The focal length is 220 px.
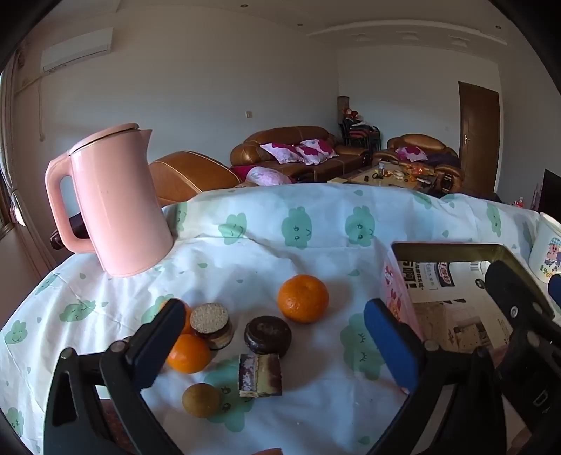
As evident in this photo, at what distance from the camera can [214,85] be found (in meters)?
2.008

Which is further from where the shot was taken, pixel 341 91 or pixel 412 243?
pixel 341 91

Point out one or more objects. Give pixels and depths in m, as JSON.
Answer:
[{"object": "round chocolate cake", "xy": [268, 335], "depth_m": 0.156}, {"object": "pink kettle", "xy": [112, 199], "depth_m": 0.223}, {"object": "layered cake slice", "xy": [260, 375], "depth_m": 0.119}, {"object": "small brown round fruit", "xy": [201, 399], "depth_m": 0.110}, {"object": "mandarin", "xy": [303, 298], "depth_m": 0.177}, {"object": "sesame-topped cake", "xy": [212, 323], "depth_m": 0.161}]

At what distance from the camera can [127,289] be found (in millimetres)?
240

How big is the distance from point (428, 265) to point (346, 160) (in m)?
2.905

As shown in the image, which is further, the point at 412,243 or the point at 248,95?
the point at 248,95

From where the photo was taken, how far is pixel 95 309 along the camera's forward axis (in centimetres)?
20.3

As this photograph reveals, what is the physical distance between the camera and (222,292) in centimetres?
22.9

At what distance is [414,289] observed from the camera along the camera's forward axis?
0.644 ft

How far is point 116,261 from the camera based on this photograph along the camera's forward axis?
258 mm

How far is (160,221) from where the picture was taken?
0.308 m

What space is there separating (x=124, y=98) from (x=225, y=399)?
2.434m

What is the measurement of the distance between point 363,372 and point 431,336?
79 millimetres

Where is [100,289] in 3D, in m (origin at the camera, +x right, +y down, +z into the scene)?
(-0.262, 0.076, 0.238)

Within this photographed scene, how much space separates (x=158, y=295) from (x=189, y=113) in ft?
7.937

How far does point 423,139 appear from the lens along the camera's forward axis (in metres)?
2.782

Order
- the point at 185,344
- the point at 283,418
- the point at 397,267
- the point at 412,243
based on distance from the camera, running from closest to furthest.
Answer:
the point at 283,418
the point at 185,344
the point at 397,267
the point at 412,243

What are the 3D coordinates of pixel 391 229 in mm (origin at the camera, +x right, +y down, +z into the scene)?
(169, -15, 275)
